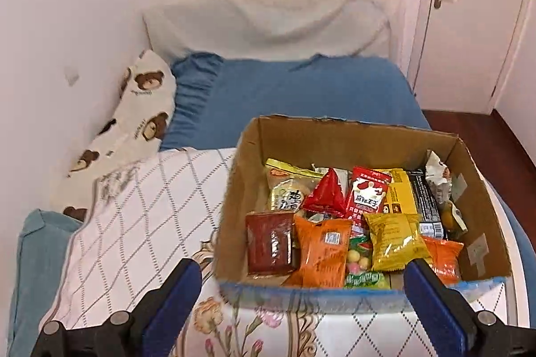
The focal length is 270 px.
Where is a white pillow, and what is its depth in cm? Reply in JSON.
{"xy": [273, 18], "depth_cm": 133.7}
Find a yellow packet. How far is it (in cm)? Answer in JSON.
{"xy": [395, 241], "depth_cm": 31.3}
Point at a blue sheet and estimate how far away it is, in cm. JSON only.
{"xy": [299, 90], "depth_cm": 126.9}
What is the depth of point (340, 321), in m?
0.318
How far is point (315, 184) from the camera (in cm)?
40.4
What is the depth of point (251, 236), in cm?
35.2
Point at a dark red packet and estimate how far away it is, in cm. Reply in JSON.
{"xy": [270, 248], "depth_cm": 34.5}
